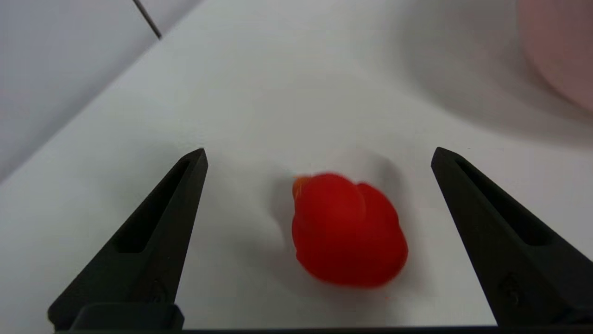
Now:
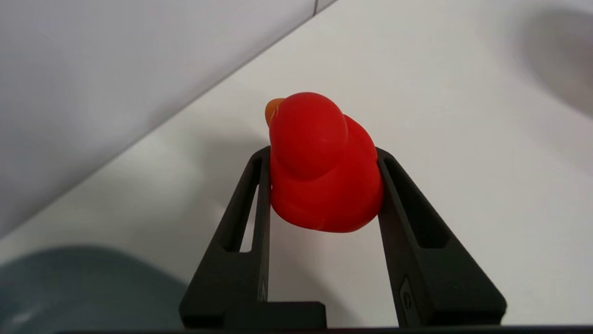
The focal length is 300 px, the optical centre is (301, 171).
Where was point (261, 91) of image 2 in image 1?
[75, 151]
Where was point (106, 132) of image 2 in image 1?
out of view
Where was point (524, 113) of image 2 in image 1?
[379, 129]
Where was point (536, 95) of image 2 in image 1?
[404, 98]
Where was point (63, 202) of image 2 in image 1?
out of view
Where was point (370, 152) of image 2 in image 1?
on the gripper
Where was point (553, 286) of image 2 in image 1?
out of view
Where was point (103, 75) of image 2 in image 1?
out of view
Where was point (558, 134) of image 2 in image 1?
[418, 153]
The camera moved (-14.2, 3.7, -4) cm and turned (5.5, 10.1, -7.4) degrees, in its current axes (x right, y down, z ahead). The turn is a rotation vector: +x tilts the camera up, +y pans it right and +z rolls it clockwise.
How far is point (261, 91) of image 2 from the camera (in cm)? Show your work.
Same point in image 1: (75, 151)
Lens distortion: small
Without the rotation = (75, 151) rotated by (-5.5, -10.1, 7.4) degrees = (-16, 141)
Shift in x = -16 - 261 = -277 px
Pixels from centre = -16 - 301 = -317 px
Depth = (focal length × move right - pixels from centre × move ahead) / shift = (300 × (-14.2) - (-317) × (-4)) / (-277) = (-4260 - 1268) / (-277) = -5528 / (-277) = 20.0 cm
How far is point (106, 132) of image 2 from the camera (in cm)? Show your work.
Same point in image 1: out of view, so can't triangulate
Estimated depth ≈ 15.2 cm
